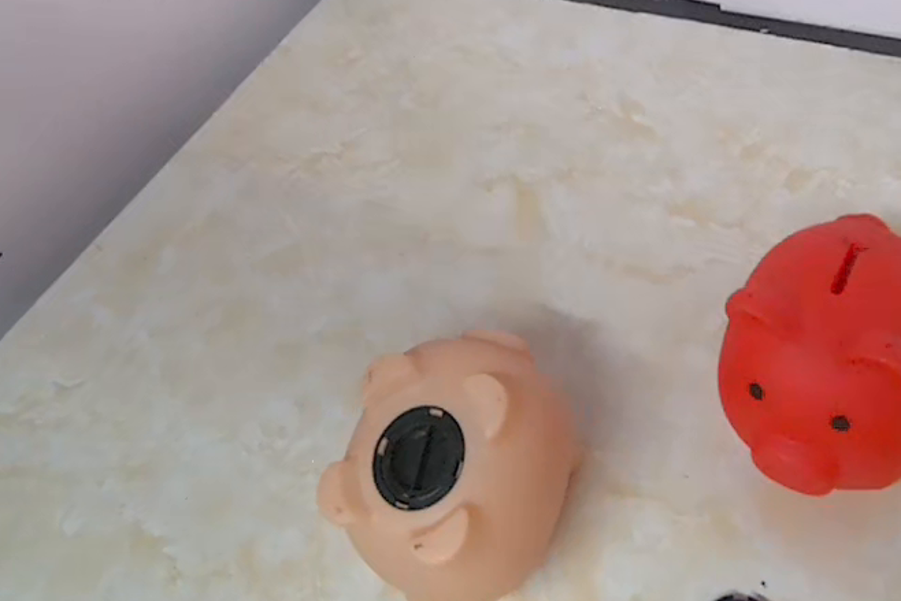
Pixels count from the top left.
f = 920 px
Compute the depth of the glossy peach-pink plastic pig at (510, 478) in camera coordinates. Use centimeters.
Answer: In camera coordinates, the glossy peach-pink plastic pig at (510, 478) has a depth of 40.3 centimeters.
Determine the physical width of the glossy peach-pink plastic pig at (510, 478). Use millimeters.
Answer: The true width of the glossy peach-pink plastic pig at (510, 478) is 103 millimeters.
